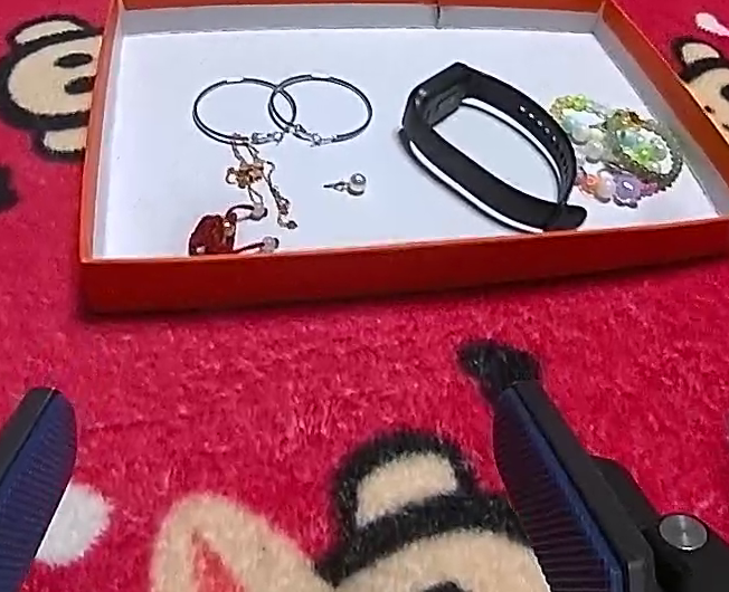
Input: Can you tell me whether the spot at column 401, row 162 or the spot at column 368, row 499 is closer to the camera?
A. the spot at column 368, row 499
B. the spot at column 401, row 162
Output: A
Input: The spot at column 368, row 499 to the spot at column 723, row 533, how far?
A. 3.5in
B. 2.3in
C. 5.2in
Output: C
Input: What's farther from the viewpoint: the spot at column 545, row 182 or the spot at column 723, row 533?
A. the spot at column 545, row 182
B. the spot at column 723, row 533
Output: A
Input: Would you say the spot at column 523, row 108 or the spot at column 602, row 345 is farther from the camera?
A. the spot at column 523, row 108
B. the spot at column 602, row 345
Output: A
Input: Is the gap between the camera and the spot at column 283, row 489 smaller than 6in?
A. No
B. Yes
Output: A
